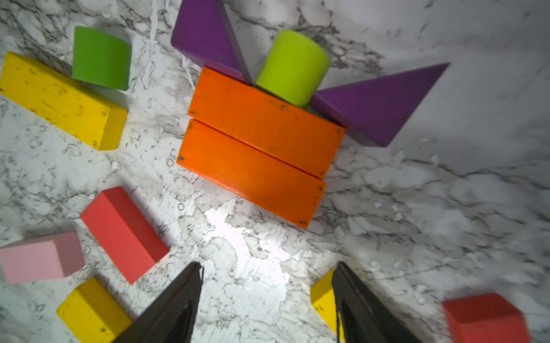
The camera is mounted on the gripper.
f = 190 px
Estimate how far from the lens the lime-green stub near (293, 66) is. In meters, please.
approx. 0.101 m
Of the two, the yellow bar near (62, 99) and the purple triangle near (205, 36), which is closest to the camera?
the purple triangle
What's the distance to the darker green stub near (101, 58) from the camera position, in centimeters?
approx. 12.3 cm
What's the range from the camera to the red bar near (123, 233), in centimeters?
approx. 13.3 cm
